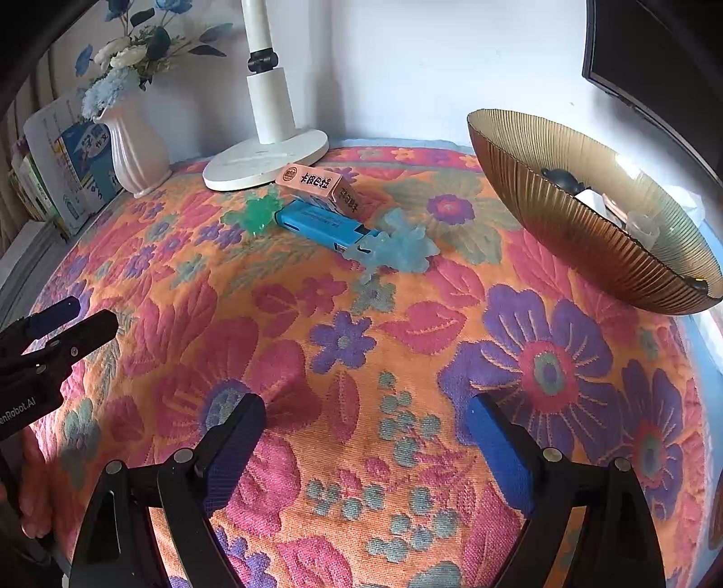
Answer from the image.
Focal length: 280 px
At what distance from the camera does point (161, 169) appear?
Answer:
11.5 inches
Range to point (140, 270)?
Answer:
7.2 inches
how far is point (400, 507) from point (514, 182) in real life
Answer:
6.6 inches
Is point (400, 507) more than 2 inches from where the picture was taken?
Answer:
Yes
How far away from the viewer does point (514, 182) sit?
Answer:
4.9 inches
Please tell me the depth of point (502, 211) as seen from the camera.
Answer:
7.9 inches
which is nearer, point (511, 500) or point (187, 404)
Answer:
Point (511, 500)
Distance of point (511, 500) relative to point (187, 404)?
Answer:
5.8 inches
